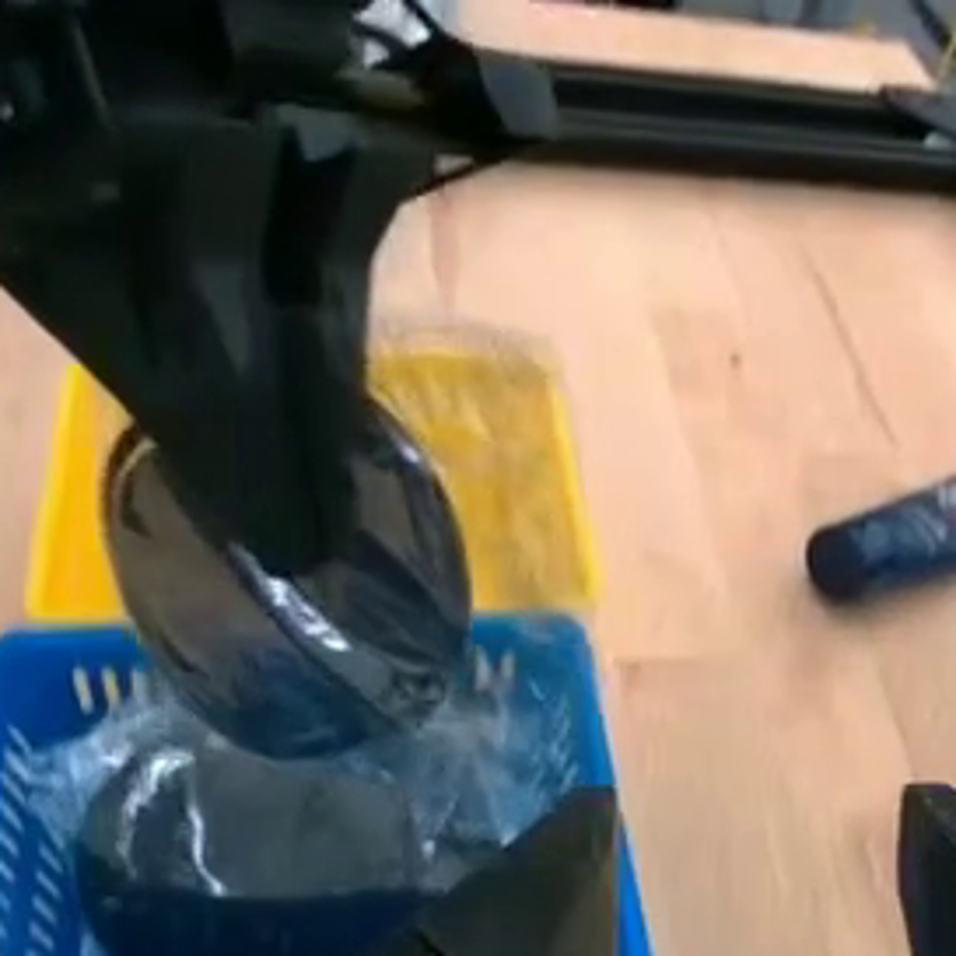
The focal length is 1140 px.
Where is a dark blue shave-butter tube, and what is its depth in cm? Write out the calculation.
Location: (940, 530)
Endpoints: (905, 497), (927, 578)
Apparent size = sqrt((927 - 905)^2 + (578 - 497)^2) = 84 px
Physical size: about 3.3 cm
Depth = focal length * physical size / apparent size = 1140 * 3.3 / 84 = 44.8 cm
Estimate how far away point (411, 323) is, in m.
0.473
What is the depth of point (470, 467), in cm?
36.8
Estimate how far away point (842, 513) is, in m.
0.453
